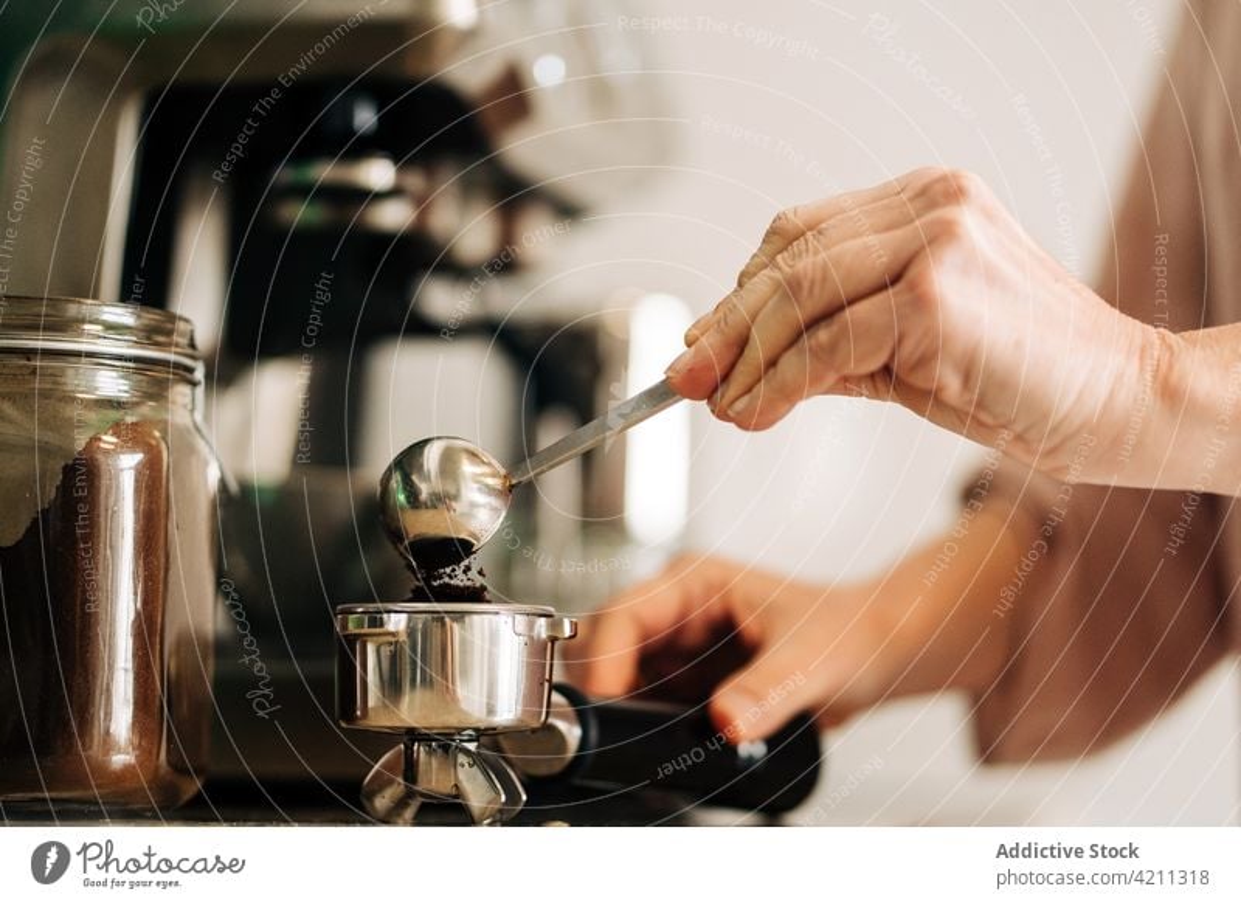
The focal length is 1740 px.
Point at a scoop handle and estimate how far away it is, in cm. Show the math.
Position in the image: (598, 432)
Opposite edges: (509, 480), (674, 391)
Apparent span = sqrt((674 - 509)^2 + (480 - 391)^2) = 187 px
Real span: about 5.0 cm
Distance from the camera = focal length * real span / apparent span = 1740 * 5.0 / 187 = 46.5 cm
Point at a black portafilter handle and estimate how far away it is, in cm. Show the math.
Position in the image: (669, 753)
Opposite edges: (508, 734), (818, 771)
Apparent span = sqrt((818 - 508)^2 + (771 - 734)^2) = 312 px
Real span: about 9.9 cm
Distance from the camera = focal length * real span / apparent span = 1740 * 9.9 / 312 = 55.2 cm
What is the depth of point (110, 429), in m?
0.451
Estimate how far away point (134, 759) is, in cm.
44.9
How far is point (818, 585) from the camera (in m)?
0.650
